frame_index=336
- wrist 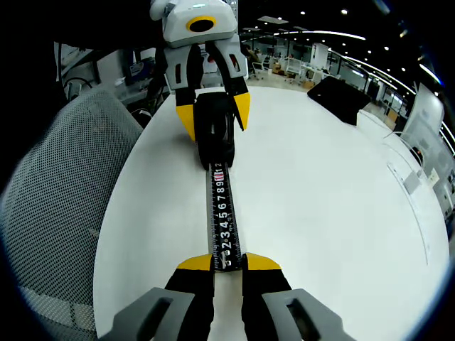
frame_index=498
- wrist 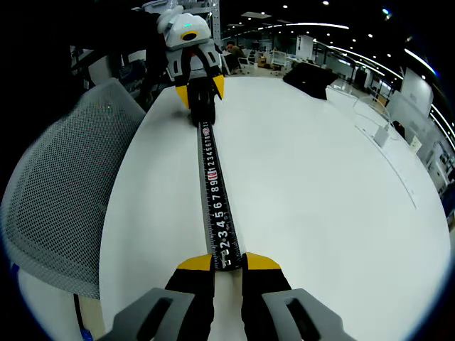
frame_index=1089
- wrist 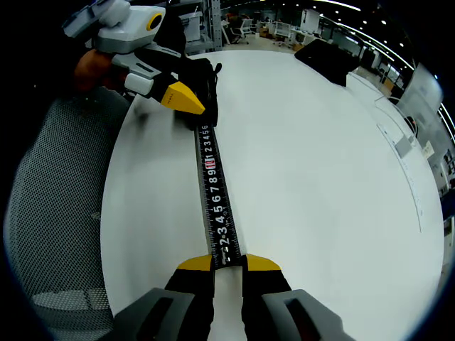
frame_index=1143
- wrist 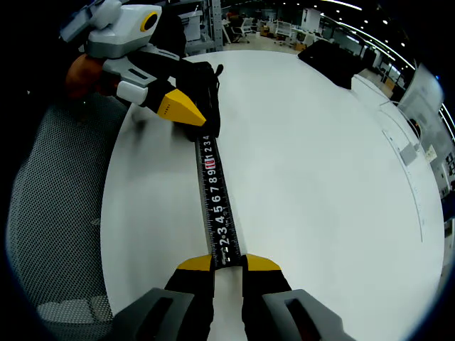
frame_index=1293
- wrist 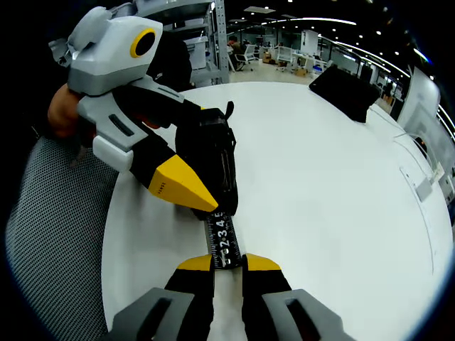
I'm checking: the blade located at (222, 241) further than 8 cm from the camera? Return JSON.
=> {"estimate": true}
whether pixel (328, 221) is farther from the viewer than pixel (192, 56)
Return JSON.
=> {"estimate": false}
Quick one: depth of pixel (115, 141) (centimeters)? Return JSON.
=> {"estimate_cm": 7}
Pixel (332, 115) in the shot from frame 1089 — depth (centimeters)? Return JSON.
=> {"estimate_cm": 22}
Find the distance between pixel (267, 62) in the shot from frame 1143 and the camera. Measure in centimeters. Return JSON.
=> {"estimate_cm": 32}
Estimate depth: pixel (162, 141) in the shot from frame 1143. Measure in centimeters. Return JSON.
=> {"estimate_cm": 19}
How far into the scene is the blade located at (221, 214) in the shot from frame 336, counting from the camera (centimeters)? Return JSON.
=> {"estimate_cm": 14}
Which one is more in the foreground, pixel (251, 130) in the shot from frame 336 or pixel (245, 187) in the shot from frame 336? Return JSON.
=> {"estimate": "pixel (245, 187) in the shot from frame 336"}
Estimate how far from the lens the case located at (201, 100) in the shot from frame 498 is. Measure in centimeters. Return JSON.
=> {"estimate_cm": 24}
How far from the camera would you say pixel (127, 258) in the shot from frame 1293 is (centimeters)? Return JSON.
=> {"estimate_cm": 12}
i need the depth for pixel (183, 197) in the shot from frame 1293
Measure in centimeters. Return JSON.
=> {"estimate_cm": 10}
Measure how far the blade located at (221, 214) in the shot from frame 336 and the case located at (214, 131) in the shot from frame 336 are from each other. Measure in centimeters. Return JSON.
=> {"estimate_cm": 9}
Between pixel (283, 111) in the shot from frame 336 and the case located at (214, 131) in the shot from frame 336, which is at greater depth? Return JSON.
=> {"estimate": "pixel (283, 111) in the shot from frame 336"}
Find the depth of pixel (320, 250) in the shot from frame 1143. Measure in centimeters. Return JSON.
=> {"estimate_cm": 12}
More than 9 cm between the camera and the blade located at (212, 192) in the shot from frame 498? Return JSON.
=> {"estimate": true}
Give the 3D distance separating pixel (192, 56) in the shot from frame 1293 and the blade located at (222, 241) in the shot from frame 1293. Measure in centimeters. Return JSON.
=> {"estimate_cm": 112}
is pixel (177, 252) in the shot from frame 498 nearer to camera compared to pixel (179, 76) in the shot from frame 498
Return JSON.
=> {"estimate": true}
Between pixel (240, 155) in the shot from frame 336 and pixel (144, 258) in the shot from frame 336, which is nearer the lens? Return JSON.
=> {"estimate": "pixel (144, 258) in the shot from frame 336"}
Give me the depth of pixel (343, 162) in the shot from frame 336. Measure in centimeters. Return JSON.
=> {"estimate_cm": 21}
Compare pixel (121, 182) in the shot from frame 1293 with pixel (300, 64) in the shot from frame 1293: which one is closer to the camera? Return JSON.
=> {"estimate": "pixel (121, 182) in the shot from frame 1293"}
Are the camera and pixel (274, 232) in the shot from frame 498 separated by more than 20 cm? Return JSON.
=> {"estimate": false}
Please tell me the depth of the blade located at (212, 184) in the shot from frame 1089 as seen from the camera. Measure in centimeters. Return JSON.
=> {"estimate_cm": 13}
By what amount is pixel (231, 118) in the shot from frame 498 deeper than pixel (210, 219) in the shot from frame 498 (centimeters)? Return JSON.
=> {"estimate_cm": 14}
